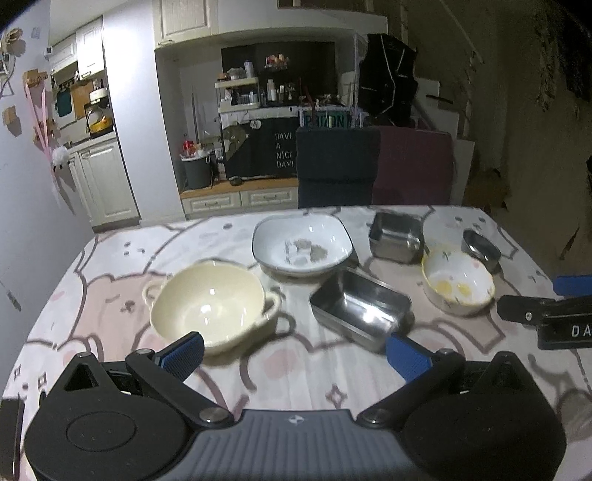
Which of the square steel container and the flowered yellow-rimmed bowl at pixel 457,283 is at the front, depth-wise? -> The flowered yellow-rimmed bowl
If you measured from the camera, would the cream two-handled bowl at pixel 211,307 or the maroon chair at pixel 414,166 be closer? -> The cream two-handled bowl
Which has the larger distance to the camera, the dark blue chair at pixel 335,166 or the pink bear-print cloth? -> The dark blue chair
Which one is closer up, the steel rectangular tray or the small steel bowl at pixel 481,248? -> The steel rectangular tray
